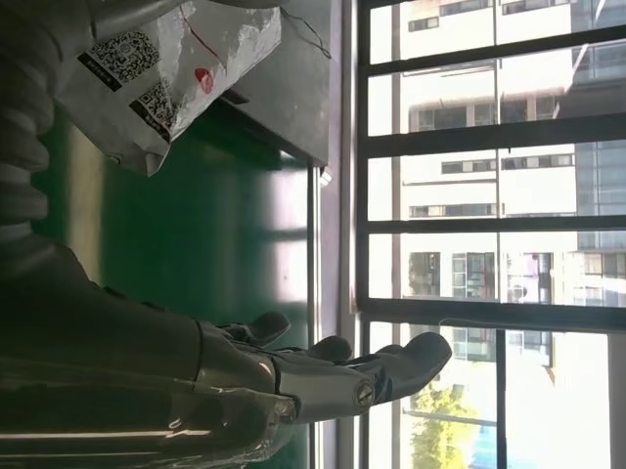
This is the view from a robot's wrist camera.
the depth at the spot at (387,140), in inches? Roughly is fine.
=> Roughly 108in.
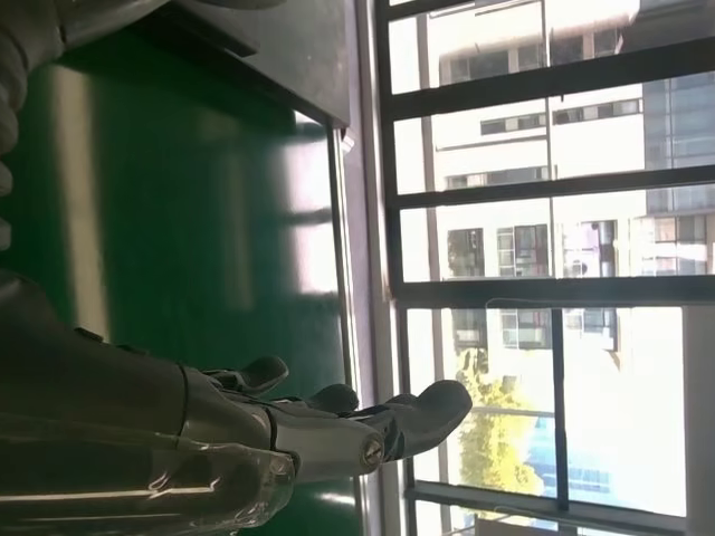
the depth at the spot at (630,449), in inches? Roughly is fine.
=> Roughly 93in.
